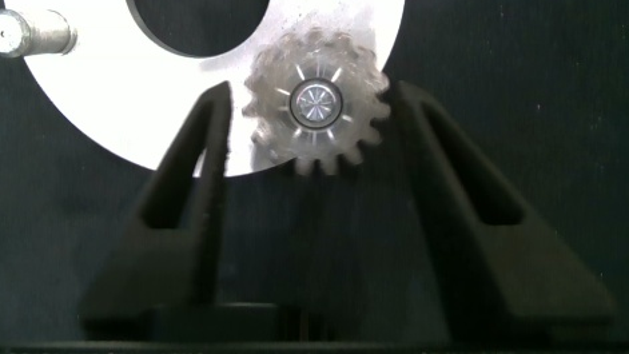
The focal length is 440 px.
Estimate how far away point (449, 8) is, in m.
0.15
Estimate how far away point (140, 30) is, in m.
0.15
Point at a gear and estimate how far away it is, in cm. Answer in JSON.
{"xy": [315, 82], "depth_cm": 11.2}
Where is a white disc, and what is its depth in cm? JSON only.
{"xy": [123, 86], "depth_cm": 15.5}
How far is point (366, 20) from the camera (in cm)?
14.4
